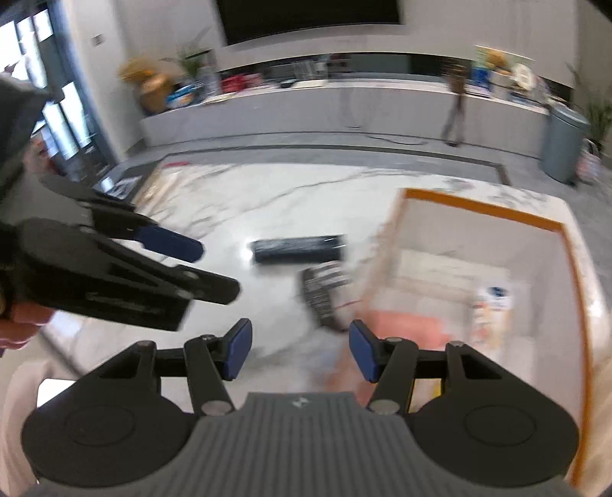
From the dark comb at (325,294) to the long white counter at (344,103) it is 154.8 cm.
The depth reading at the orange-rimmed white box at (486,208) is 28.7 cm.
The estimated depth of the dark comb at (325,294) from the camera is 34.5 cm.
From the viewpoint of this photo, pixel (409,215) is 34.6 cm away.
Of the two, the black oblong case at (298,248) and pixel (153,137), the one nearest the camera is the black oblong case at (298,248).
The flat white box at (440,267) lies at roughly 35.9 cm from the camera.
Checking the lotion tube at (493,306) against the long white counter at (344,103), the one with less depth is the lotion tube.
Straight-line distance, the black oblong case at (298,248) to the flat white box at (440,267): 19.9 cm.
